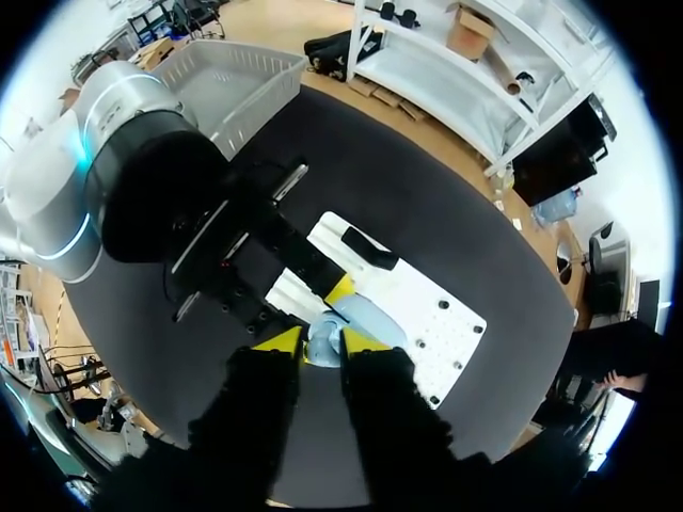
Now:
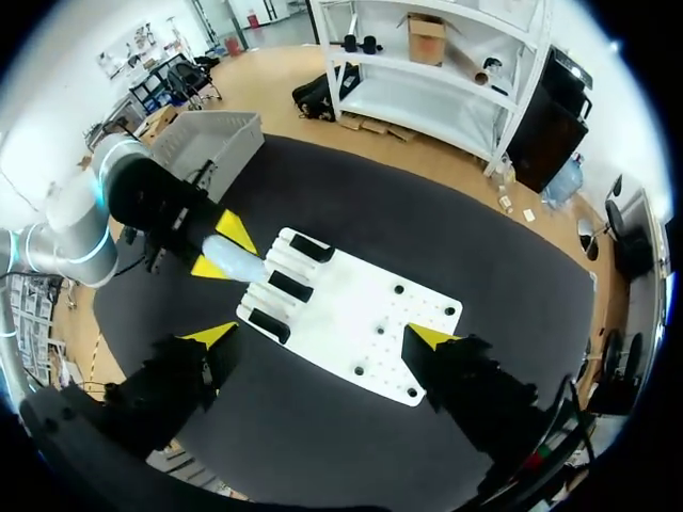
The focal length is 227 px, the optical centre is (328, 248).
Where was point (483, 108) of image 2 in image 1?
[500, 111]
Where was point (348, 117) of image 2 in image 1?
[360, 81]
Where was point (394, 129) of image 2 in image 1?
[405, 105]
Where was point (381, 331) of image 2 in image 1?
[423, 344]
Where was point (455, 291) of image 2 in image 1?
[482, 309]
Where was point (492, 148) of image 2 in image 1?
[499, 152]
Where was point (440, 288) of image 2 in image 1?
[472, 305]
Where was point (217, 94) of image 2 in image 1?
[221, 32]
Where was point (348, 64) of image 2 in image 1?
[372, 29]
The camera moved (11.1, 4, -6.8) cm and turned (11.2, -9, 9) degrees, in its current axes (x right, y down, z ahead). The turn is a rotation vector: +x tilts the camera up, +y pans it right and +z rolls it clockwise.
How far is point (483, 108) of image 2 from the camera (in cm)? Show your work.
Match in image 1: (500, 111)
Lens distortion: too large to triangulate
Depth ≈ 110.5 cm
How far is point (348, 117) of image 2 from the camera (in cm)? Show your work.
Match in image 1: (360, 81)
Lens distortion: too large to triangulate
Depth ≈ 142.9 cm
